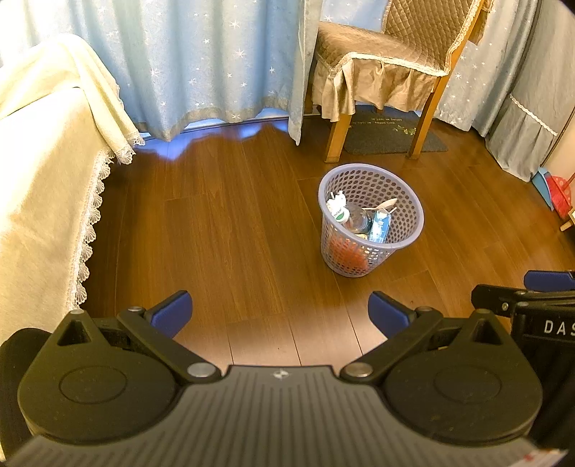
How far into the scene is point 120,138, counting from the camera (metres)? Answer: 0.669
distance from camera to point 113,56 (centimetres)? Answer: 63.3
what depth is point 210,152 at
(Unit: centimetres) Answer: 92.0
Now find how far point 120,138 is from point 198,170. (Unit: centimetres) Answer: 29.1
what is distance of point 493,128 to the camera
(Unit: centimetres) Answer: 107.7
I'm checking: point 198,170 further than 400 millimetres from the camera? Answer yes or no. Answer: Yes.
